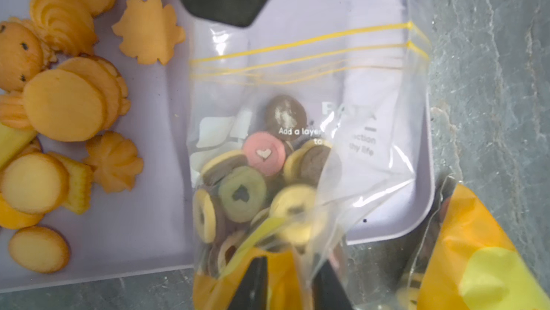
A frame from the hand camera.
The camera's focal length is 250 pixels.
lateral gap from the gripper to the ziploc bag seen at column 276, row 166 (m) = left 0.007
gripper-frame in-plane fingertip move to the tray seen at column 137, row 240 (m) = left 0.121, then down 0.076
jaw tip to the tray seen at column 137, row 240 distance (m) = 0.162
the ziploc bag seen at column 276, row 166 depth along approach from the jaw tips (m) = 0.066
